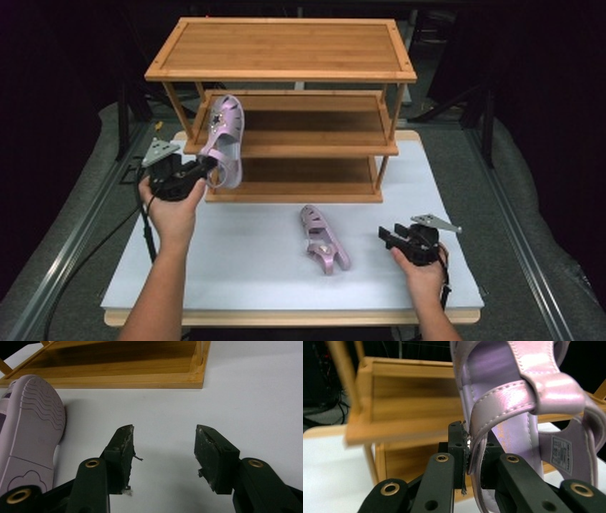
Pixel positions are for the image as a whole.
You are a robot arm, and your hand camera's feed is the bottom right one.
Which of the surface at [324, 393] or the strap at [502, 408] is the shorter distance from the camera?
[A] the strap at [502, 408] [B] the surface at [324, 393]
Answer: A
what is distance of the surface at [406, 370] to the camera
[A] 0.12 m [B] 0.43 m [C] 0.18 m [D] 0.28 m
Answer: D
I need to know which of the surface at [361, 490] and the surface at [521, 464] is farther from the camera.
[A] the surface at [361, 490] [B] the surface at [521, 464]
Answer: A
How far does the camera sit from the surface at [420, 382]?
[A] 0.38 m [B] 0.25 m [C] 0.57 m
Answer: B
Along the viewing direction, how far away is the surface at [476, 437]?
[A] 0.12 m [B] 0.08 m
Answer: B
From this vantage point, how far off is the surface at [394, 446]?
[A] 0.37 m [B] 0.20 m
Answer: A
